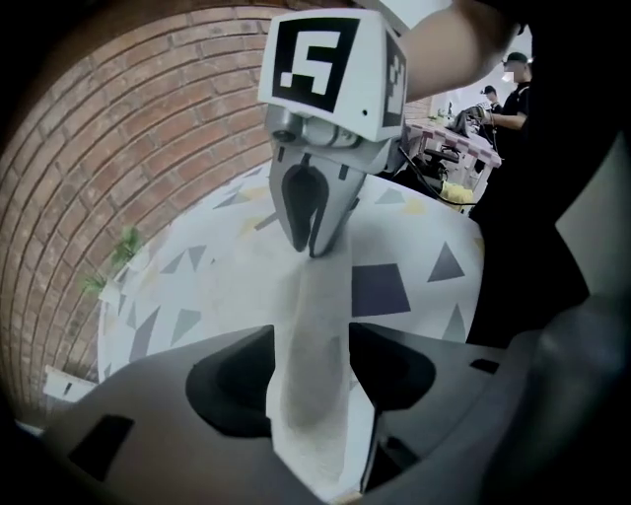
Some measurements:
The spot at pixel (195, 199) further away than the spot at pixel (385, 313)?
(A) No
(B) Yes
B
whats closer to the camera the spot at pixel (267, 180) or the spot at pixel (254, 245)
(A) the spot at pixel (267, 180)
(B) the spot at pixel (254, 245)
B
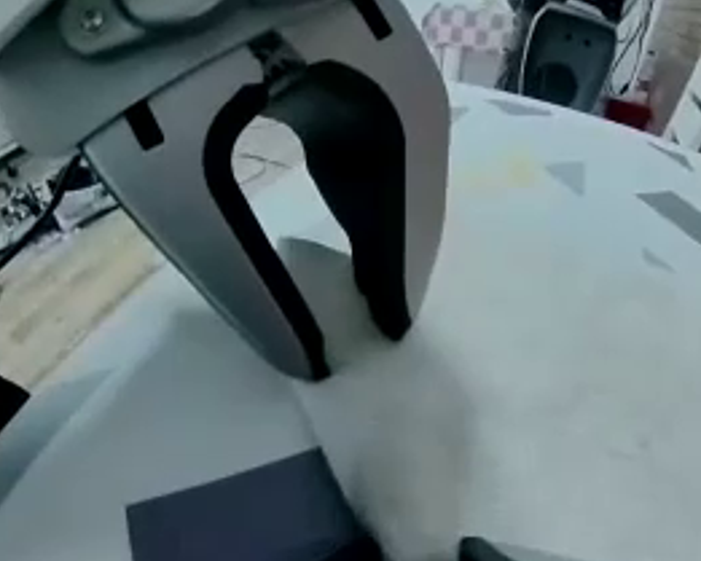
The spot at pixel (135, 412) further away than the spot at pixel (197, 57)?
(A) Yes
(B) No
A
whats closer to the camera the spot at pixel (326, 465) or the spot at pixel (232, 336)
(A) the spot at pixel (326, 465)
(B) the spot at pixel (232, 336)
A
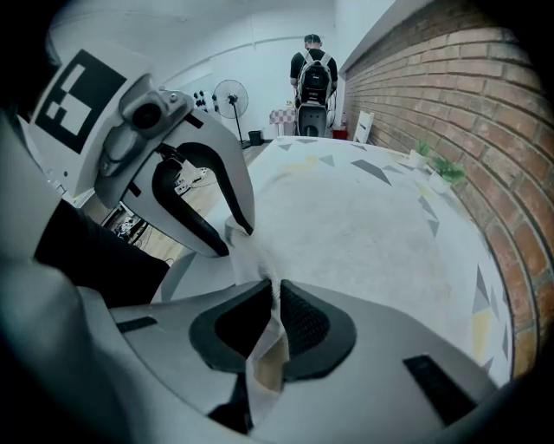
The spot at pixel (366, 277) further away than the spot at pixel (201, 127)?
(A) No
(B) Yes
B
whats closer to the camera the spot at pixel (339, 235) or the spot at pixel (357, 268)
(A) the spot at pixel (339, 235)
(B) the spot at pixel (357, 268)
B
